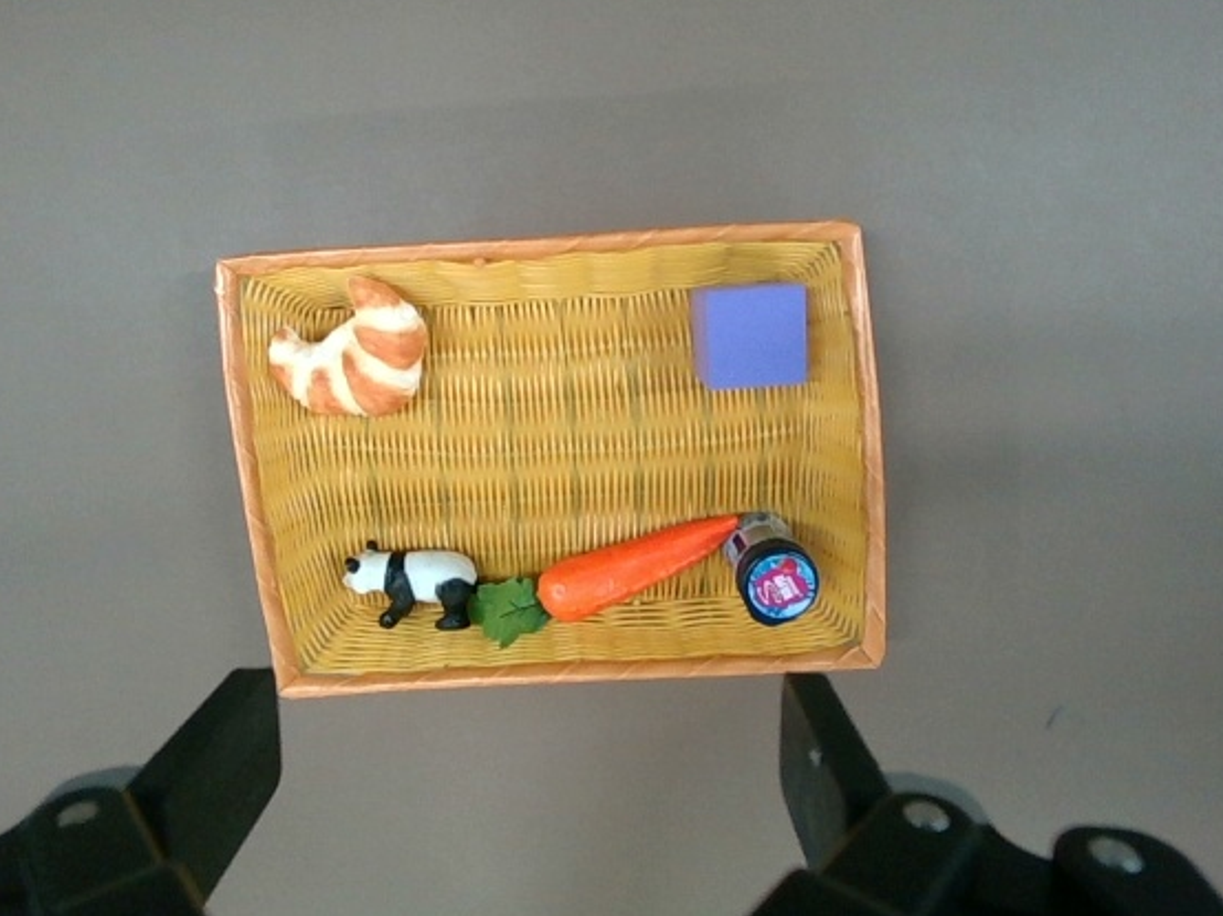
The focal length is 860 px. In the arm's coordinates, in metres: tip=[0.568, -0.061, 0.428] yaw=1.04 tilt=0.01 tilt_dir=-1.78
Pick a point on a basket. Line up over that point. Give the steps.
Basket: pixel (564, 433)
Going straight down, the gripper lands at: (575, 433)
Gap right in the picture ~ -0.007 m
Gap up in the picture ~ 0.000 m
Picture right, in the arm's axes = (cos(yaw), sin(yaw)) = (cos(1.04), sin(1.04)) = (0.506, 0.862)
Picture up, in the arm's axes = (-sin(yaw), cos(yaw)) = (-0.862, 0.506)
Move = gap right * picture right + gap up * picture up = -0.007 * (0.506, 0.862) + 0.000 * (-0.862, 0.506) = (-0.004, -0.006) m
Target = tip + move = (0.568, -0.061) + (-0.004, -0.006) = (0.564, -0.067) m
Length of the move = sqrt((-0.004)**2 + (-0.006)**2) = 0.007 m
Lined up before the move (within 0.02 m)? 0.007 < 0.02, so yes
